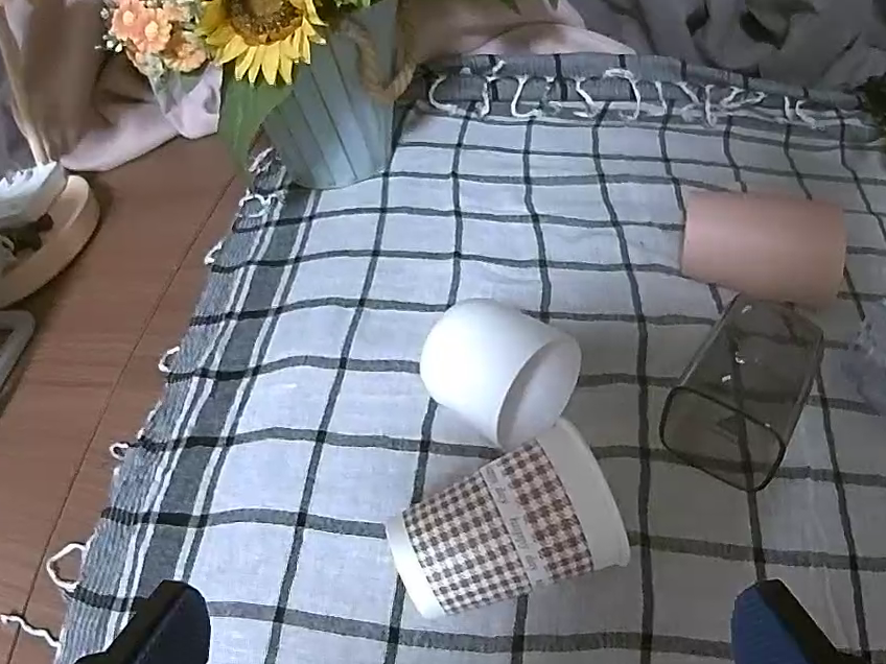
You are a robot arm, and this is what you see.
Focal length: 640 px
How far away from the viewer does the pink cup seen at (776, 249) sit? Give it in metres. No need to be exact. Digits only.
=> 0.36
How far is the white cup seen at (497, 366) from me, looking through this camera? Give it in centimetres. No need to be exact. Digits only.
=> 31
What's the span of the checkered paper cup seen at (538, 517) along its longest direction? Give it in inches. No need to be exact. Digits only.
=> 4
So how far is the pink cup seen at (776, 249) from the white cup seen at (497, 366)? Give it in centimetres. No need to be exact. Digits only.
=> 21
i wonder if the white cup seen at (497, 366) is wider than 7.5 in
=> no
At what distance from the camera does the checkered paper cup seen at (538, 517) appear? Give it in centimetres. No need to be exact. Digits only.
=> 26
